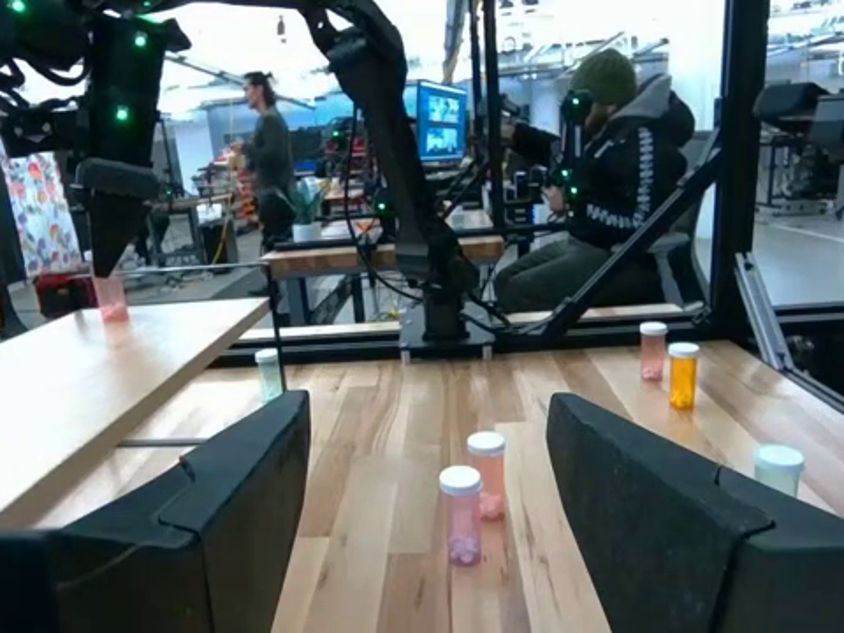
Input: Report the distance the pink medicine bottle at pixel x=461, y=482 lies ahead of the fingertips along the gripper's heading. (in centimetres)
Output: 20.6 centimetres
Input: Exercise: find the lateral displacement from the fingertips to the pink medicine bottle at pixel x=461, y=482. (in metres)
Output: 0.035 metres right
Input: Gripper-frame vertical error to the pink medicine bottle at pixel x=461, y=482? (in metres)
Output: 0.162 metres down
